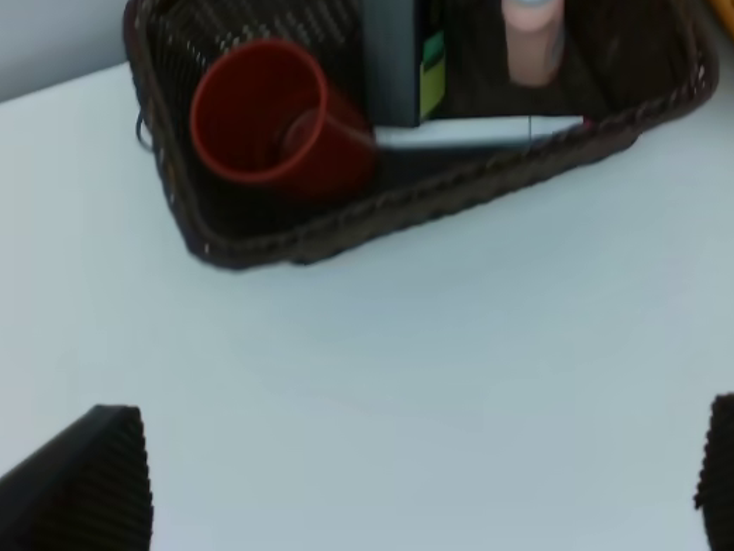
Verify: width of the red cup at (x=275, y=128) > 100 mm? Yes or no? No
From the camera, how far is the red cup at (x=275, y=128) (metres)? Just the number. 0.525
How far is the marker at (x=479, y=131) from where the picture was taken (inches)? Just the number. 20.5
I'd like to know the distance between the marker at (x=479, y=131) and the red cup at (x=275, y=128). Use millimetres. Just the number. 125
